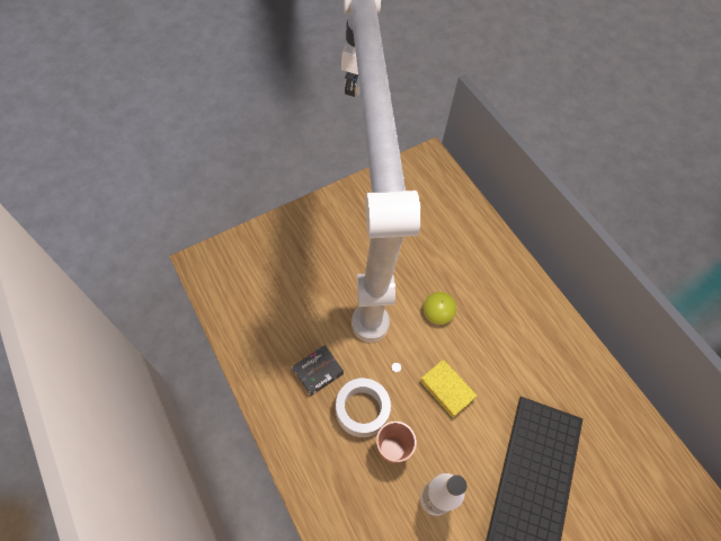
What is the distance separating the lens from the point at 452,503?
96.4 centimetres

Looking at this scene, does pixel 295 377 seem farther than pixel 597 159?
No

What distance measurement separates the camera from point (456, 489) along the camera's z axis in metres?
0.91

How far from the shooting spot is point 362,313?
3.912ft

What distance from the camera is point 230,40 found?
2668mm

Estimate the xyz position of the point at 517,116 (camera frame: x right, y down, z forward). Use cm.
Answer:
(68.3, -67.1, 250.2)

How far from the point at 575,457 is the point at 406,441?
1.114 feet

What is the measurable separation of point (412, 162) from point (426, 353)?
1.722 ft

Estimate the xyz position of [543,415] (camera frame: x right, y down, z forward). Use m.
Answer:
(0.376, 0.299, 1.186)

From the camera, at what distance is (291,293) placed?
1308mm

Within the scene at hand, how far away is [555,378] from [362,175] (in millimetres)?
676

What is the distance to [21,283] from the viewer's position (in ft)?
2.89

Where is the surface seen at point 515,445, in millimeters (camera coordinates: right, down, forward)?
(311, 353, 1155)

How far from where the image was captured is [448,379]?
1.20 m

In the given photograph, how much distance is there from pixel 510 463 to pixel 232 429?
3.316 ft

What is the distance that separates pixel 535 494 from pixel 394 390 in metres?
0.33

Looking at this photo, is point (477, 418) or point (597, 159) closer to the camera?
point (477, 418)

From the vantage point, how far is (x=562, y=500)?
1.11 meters

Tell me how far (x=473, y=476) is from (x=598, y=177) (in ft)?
5.37

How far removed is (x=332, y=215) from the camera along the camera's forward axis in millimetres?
1411
